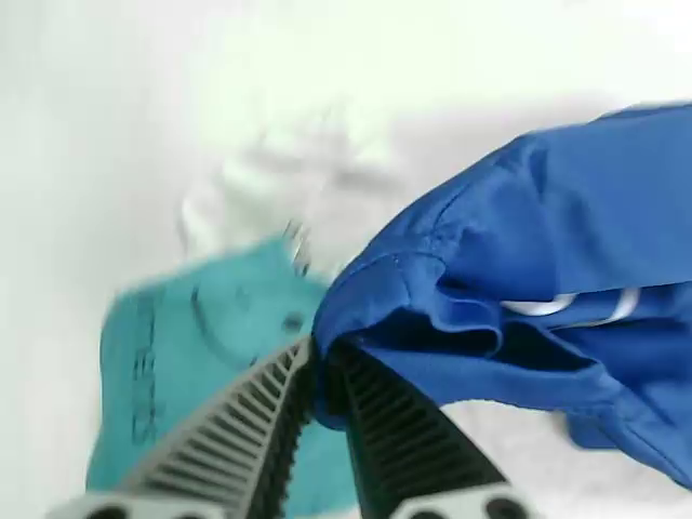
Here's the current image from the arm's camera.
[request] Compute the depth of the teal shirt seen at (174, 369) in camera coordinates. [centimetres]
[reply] 24.3 centimetres
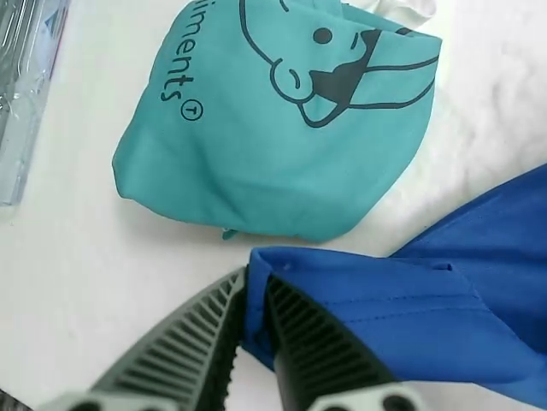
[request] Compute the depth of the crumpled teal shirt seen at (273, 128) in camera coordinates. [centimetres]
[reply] 20.9 centimetres
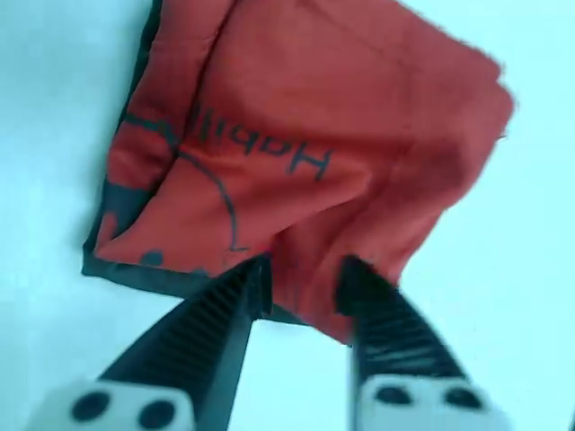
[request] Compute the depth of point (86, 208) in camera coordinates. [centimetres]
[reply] 20.8 centimetres
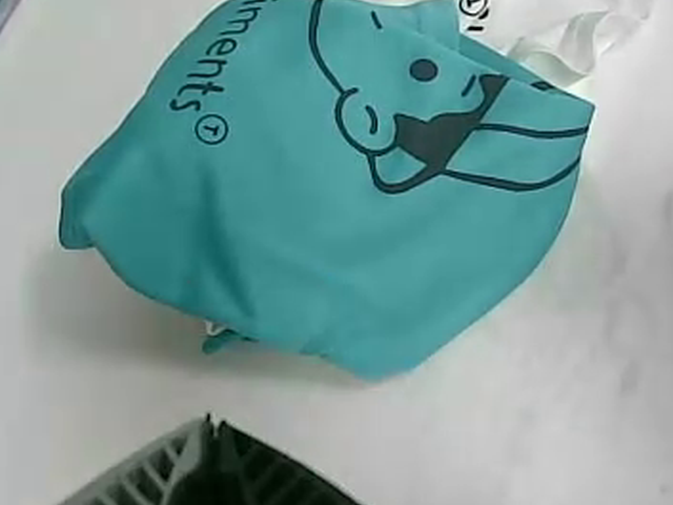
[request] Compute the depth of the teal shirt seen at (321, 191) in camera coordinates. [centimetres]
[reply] 30.8 centimetres
